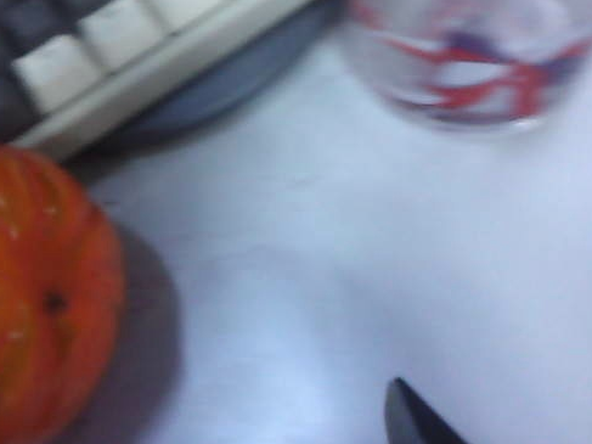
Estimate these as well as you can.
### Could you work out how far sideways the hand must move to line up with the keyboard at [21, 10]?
5.7 centimeters to the left

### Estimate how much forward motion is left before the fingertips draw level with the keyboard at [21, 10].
About 11.1 centimeters

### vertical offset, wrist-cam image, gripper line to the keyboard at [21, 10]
3.7 centimeters up

